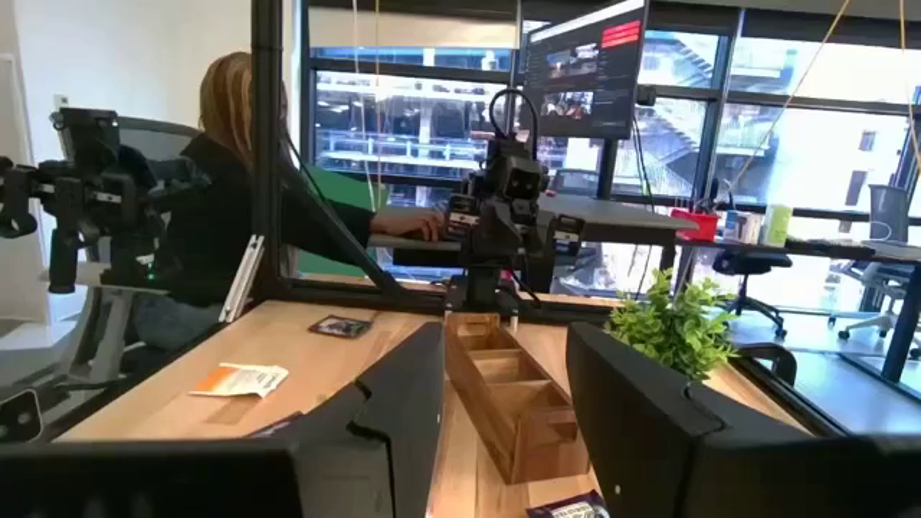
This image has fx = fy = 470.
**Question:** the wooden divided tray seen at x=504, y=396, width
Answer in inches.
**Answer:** 3.4 inches or so.

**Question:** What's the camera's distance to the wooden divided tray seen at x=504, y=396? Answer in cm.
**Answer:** Roughly 45.4 centimetres from the viewpoint.

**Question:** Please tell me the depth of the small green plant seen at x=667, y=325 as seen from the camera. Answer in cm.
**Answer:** I'd estimate 43.9 centimetres.

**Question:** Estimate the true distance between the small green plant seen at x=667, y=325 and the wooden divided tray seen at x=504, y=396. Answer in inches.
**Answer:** Around 6.6 inches, point to point.

